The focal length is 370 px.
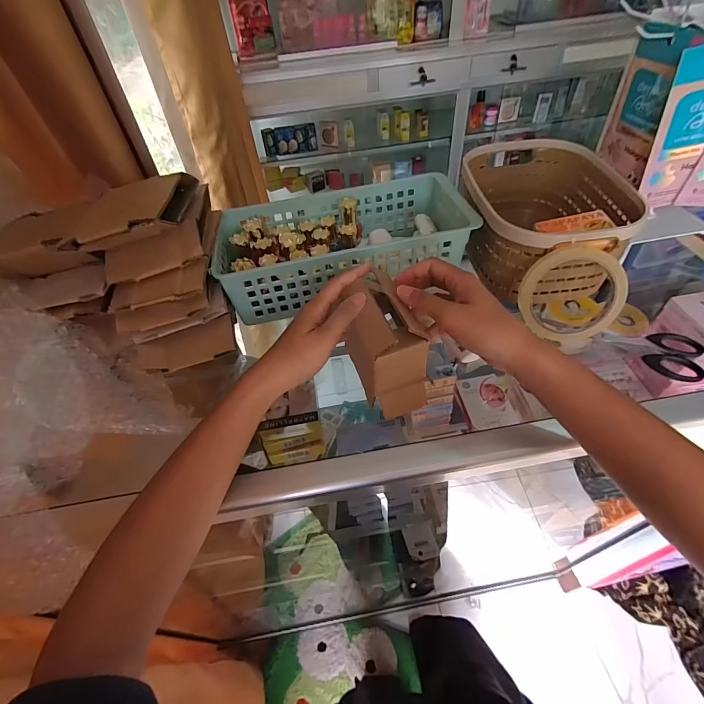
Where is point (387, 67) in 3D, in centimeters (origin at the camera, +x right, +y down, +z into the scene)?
(13.8, -111.1, 145.3)

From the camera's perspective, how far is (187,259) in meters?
0.37

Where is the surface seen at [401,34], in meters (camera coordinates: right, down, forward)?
(0.204, -1.317, 1.546)

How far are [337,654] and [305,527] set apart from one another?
345 millimetres

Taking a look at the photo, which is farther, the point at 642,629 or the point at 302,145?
the point at 302,145

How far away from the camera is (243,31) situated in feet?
5.25

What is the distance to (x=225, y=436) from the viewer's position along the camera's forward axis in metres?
0.29

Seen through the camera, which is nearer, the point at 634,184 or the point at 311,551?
the point at 634,184

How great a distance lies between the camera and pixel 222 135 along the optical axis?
1.03m

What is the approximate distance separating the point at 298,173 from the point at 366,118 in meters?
0.39

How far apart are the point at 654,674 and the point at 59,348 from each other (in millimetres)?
1483

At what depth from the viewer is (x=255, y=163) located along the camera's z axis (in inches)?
51.01

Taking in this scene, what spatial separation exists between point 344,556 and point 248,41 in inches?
81.53

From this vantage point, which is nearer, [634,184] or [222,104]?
[634,184]

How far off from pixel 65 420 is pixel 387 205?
17.19 inches

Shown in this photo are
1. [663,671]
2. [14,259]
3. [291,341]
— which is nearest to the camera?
[291,341]

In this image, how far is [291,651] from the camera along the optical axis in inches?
40.22

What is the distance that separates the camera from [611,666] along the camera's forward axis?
3.236 ft

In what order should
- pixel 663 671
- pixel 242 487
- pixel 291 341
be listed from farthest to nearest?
pixel 663 671 → pixel 242 487 → pixel 291 341

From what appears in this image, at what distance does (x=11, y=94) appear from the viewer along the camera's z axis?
504mm

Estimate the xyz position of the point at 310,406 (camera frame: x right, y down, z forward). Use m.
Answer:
(-0.059, 0.078, 0.536)

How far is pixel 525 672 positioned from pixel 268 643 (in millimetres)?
706

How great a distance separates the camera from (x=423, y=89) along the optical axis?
1.50 m
